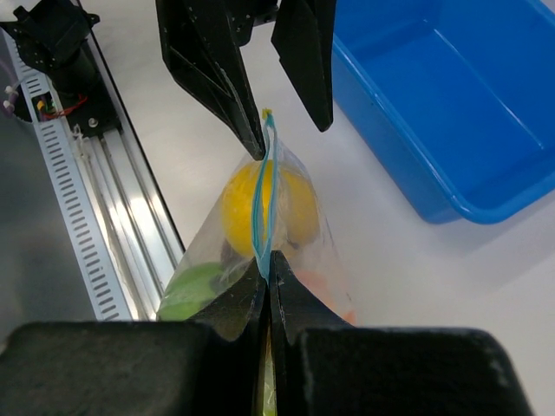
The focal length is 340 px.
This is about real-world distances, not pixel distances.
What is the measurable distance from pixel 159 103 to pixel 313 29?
40.5cm

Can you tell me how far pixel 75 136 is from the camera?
1.636 feet

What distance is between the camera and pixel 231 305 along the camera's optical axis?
0.09 meters

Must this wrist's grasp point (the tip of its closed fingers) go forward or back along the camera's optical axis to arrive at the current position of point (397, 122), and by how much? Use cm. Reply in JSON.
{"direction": "forward", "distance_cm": 24.1}

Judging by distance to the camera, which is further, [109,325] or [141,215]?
[141,215]

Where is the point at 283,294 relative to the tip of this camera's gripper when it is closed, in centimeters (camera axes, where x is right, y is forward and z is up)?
(0.5, -5.5, -0.3)

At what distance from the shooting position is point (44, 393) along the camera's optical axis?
3.0 centimetres

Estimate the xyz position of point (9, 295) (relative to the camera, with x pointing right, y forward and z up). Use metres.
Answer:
(-0.340, 0.425, -0.107)

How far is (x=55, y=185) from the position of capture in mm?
477

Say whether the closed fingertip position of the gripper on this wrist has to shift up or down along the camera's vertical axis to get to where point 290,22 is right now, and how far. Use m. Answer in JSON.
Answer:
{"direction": "up", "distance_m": 0.134}

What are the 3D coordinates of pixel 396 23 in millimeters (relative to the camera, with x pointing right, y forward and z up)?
(209, 589, 328)

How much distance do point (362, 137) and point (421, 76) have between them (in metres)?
0.17

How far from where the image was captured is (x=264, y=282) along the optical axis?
0.10m

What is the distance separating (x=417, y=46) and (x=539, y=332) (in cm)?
48.2

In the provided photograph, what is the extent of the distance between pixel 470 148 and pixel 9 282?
0.68 metres

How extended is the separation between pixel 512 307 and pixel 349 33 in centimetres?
47.7

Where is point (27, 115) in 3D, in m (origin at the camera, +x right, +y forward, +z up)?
(-0.382, 0.513, 0.146)

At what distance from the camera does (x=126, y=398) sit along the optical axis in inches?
1.16

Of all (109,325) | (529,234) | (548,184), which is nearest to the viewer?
(109,325)

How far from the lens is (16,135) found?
0.50 metres

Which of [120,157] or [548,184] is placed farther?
[120,157]

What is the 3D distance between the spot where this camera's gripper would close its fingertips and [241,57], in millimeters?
103

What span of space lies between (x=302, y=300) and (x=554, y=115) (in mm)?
602

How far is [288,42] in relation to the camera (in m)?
0.21

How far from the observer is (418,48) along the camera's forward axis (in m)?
0.59

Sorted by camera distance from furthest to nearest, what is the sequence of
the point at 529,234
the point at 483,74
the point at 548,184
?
the point at 483,74
the point at 529,234
the point at 548,184
